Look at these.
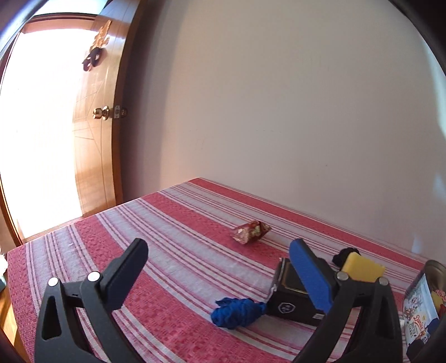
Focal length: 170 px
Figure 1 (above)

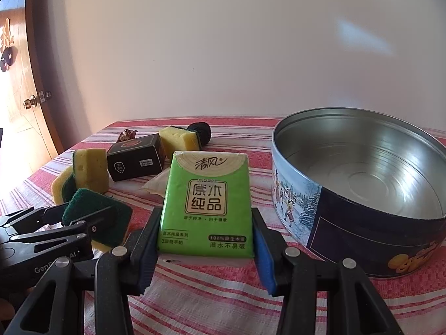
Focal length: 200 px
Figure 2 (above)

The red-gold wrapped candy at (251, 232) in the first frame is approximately 33 mm in width.
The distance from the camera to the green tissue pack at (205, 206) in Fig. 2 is 104 mm.
